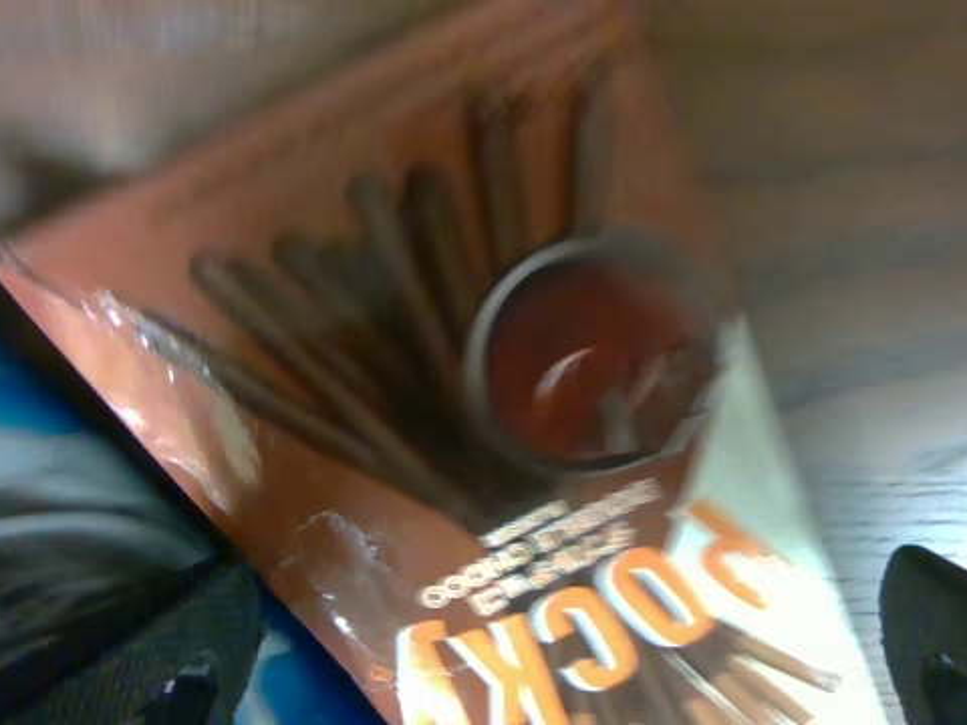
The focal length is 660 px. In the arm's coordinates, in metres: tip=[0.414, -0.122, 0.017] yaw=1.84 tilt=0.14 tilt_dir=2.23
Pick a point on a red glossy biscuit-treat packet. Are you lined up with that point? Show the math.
Red glossy biscuit-treat packet: at (391, 313)
Going straight down, the gripper lands at: (556, 599)
Error right in the picture ≈ -0.020 m
Error up in the picture ≈ 0.044 m
Picture right, in the arm's axes = (cos(yaw), sin(yaw)) = (cos(1.84), sin(1.84)) = (-0.266, 0.964)
Picture up, in the arm's axes = (-sin(yaw), cos(yaw)) = (-0.964, -0.266)
Move = error right × picture right + error up × picture up = -0.020 × (-0.266, 0.964) + 0.044 × (-0.964, -0.266) = (-0.037, -0.031) m
Goal = tip + move = (0.414, -0.122) + (-0.037, -0.031) = (0.377, -0.153) m
Length of the move = √((-0.037)² + (-0.031)²) = 0.048 m
Lined up (within 0.02 m)? 0.048 ≥ 0.02, so no
